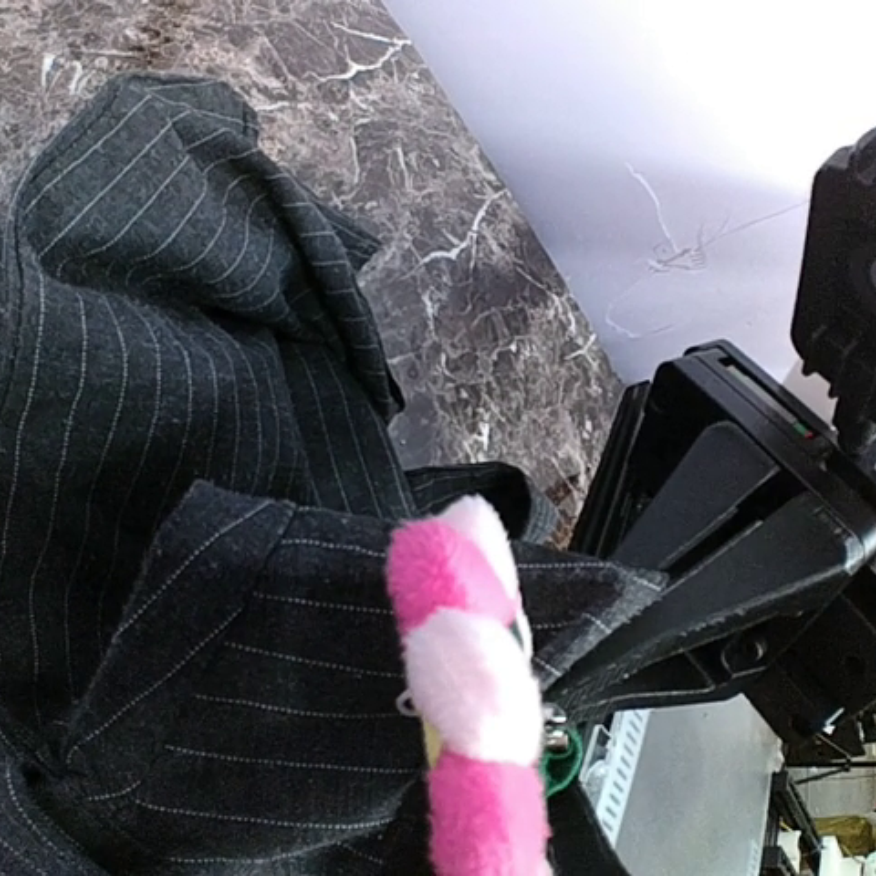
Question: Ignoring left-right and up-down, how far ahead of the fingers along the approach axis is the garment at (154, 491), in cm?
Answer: It's 6.8 cm.

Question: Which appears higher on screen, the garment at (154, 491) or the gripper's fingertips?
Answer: The garment at (154, 491) is higher in the 2D image.

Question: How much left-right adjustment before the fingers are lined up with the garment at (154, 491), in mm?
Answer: Should be 86 mm to the left.

